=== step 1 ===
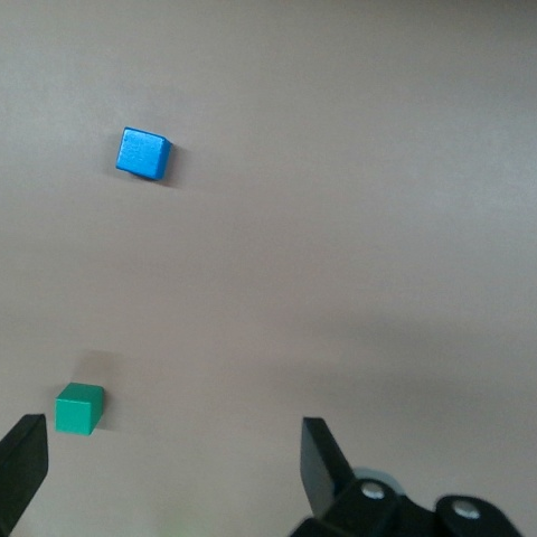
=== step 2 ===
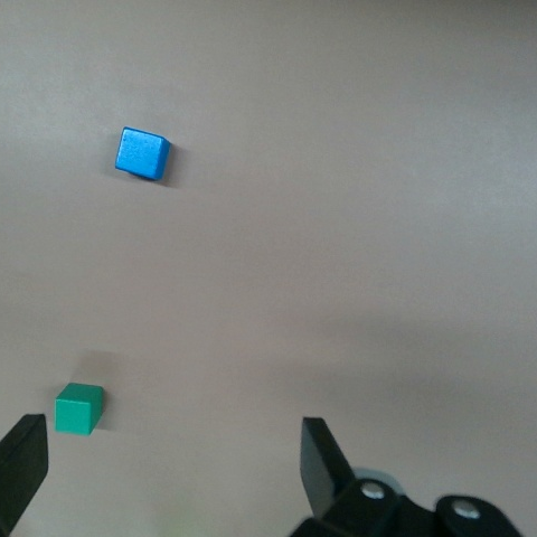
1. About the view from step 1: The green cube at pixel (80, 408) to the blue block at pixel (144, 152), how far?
340 mm or so.
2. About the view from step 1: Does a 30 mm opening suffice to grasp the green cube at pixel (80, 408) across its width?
no
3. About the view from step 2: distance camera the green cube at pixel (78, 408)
Roughly 570 mm.
